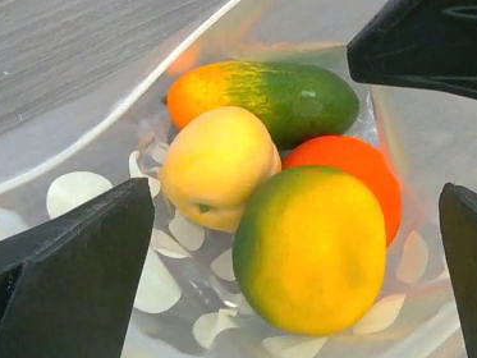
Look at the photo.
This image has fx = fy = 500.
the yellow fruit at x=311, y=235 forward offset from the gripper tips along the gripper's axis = 2.0 cm
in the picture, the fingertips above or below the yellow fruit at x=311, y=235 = above
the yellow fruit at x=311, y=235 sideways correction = 0.6 cm right
